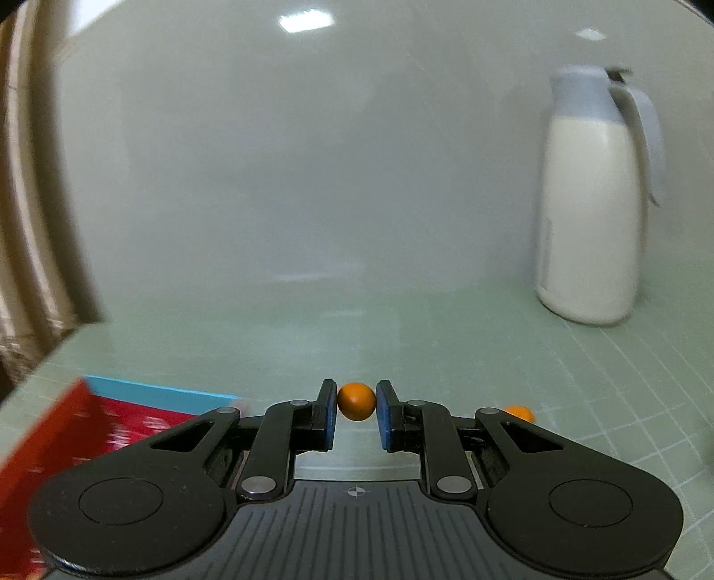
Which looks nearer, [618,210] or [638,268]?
[618,210]

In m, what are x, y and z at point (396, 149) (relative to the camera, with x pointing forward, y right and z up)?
(0.358, 0.046, 0.186)

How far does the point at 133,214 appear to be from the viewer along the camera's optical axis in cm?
41.5

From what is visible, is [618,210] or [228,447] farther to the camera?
[618,210]

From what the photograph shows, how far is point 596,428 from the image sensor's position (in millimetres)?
180

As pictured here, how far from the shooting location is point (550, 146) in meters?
0.269

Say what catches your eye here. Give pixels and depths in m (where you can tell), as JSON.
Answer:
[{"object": "small orange fruit", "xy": [355, 401], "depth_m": 0.128}, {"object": "red tray", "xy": [67, 441]}]

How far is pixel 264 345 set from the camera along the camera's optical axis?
335 millimetres

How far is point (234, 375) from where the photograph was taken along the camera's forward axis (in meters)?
0.293

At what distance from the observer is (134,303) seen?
48.5 centimetres

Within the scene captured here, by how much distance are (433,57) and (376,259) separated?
0.267m

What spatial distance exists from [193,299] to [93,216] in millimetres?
248

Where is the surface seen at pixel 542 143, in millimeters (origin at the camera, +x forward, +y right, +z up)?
(331, 229, 204)

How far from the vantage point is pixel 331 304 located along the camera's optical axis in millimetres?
397

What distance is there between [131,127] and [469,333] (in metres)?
0.530

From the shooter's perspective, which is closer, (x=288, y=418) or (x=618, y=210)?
(x=288, y=418)

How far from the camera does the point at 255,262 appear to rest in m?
0.435

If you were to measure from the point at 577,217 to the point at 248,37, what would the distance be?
0.431 meters
